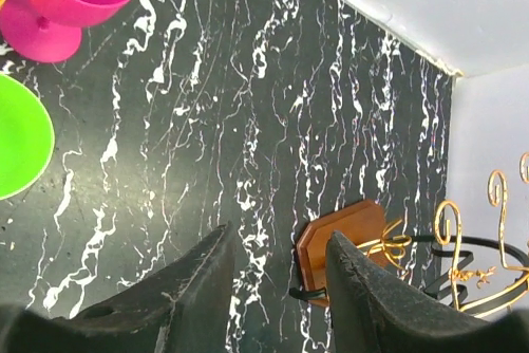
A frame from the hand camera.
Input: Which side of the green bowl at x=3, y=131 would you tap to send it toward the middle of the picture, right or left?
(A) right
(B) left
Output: B
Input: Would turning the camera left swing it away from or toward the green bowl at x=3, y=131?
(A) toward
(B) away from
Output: A
